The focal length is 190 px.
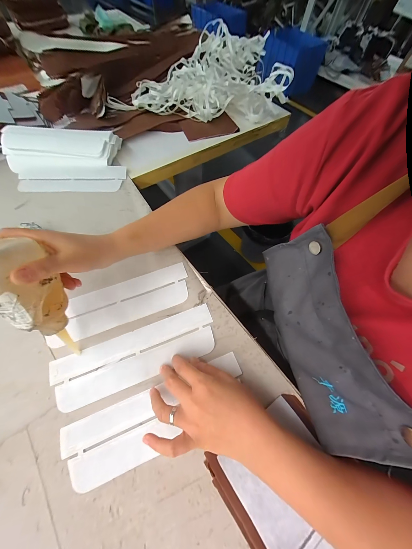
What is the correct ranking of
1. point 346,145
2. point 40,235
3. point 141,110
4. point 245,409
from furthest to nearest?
point 141,110
point 40,235
point 245,409
point 346,145

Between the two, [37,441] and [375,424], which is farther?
[37,441]

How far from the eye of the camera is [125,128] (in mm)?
499

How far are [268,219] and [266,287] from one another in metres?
0.190

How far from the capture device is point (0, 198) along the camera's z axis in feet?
1.291

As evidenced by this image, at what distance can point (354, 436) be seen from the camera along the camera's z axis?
18.8 centimetres

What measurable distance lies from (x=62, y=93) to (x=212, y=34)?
41.3 cm

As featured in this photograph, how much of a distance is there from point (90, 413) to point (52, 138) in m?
0.544

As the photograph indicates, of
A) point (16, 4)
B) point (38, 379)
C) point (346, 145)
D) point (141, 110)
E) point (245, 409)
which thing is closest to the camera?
point (346, 145)

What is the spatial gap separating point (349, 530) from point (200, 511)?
13.9 centimetres

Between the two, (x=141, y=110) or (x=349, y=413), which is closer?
(x=349, y=413)

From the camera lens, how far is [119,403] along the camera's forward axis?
24.8 cm

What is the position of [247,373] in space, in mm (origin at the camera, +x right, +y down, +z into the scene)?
(58, 136, 265)

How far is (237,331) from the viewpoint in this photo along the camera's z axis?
286 mm

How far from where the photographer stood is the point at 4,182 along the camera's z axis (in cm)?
41.6

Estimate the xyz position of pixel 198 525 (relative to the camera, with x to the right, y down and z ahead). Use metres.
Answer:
(-0.008, 0.264, 0.203)

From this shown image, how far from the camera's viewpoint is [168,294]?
31.2 cm

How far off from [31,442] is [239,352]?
10.68 inches

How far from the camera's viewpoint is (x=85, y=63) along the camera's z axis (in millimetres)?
520

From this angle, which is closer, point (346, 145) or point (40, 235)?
point (346, 145)

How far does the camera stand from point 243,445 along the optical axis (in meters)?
0.182

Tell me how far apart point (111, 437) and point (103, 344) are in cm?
11.0

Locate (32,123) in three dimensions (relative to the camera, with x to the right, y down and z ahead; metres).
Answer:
(-0.434, -0.377, 0.482)
